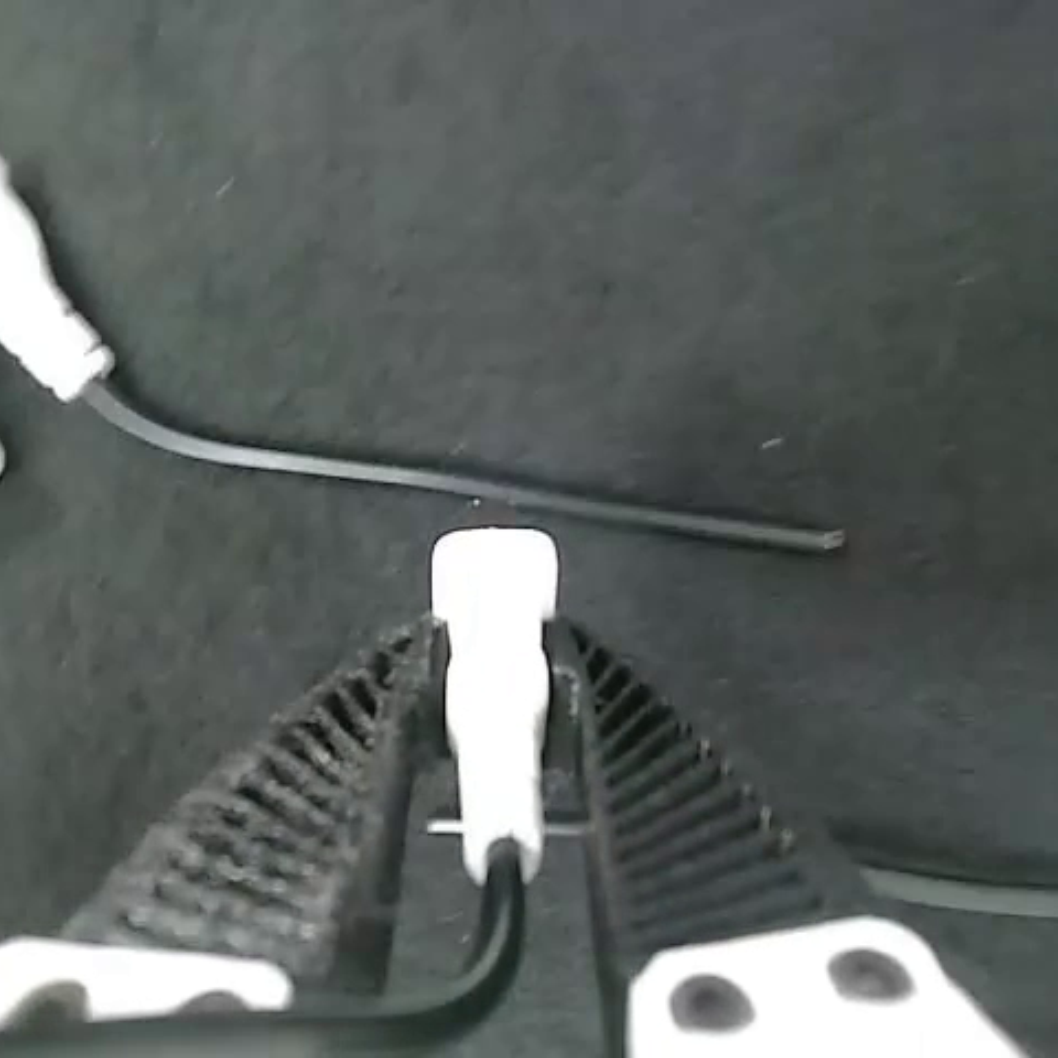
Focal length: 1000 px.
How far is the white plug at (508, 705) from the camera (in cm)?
11.9
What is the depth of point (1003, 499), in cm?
16.0
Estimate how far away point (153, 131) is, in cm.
17.2
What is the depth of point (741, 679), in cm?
16.8
